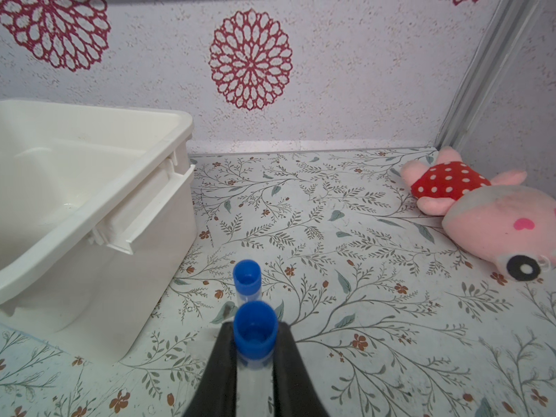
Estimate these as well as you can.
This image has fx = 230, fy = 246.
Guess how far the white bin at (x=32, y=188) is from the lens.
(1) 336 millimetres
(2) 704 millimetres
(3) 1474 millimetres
1

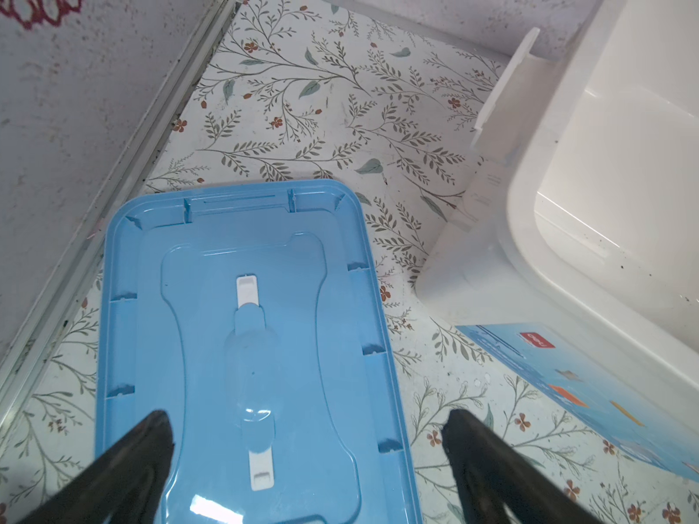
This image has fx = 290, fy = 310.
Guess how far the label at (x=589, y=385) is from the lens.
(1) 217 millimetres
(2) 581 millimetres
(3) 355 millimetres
1

